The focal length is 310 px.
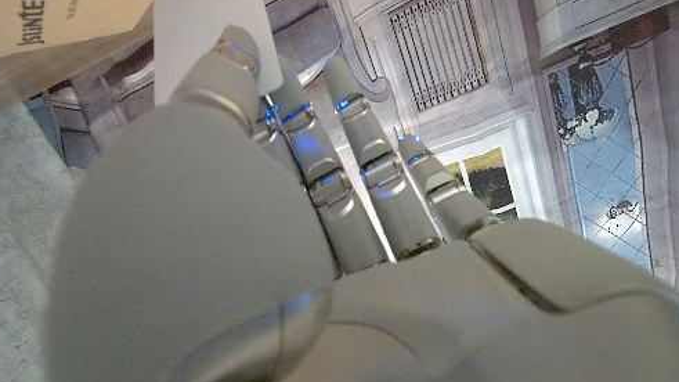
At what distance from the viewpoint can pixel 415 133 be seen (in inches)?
26.57

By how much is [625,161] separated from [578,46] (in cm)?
24.4

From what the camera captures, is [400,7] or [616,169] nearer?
[400,7]

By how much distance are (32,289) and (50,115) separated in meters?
0.415

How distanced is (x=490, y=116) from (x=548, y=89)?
111 millimetres

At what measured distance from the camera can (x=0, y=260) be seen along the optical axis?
2.199 ft

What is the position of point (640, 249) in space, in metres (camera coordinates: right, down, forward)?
(0.669, 0.119, 0.714)

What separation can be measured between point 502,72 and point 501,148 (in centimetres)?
14.4

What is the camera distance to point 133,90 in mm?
756

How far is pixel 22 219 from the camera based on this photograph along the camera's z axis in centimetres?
72.0

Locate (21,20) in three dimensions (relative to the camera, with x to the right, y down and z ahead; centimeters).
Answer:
(-20.9, -10.3, 19.1)

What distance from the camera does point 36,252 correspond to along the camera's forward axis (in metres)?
0.724

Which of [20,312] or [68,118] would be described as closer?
[20,312]

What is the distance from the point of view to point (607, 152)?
645mm

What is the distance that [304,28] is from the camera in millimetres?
630

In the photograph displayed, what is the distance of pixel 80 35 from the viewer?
0.257m

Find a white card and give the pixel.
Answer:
(208, 10)

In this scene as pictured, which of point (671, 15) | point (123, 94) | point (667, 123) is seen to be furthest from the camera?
point (123, 94)
